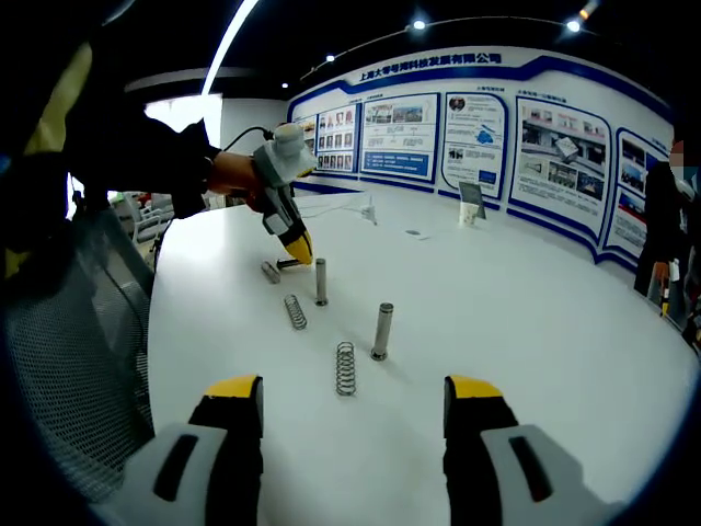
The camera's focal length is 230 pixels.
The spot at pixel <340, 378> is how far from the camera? Roughly 17.9 cm.
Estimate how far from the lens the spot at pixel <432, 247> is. Roughly 51.2 cm.
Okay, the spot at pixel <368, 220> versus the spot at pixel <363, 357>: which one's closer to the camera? The spot at pixel <363, 357>.
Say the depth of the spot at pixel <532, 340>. Roughly 22.3 cm.
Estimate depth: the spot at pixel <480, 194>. Roughly 136.5 cm.
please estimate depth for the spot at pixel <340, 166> Roughly 321.4 cm.
